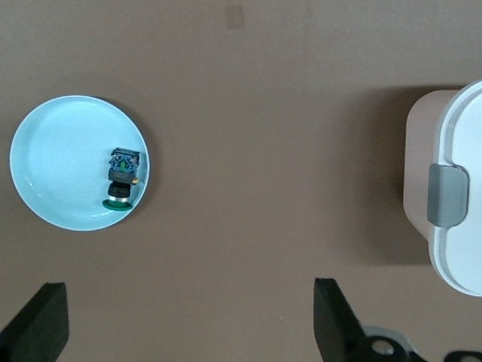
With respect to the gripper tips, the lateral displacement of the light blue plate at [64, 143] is 20.1 centimeters left.
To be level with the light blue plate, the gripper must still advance 40.1 centimeters.
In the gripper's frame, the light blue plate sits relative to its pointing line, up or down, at 0.8 centimeters up.
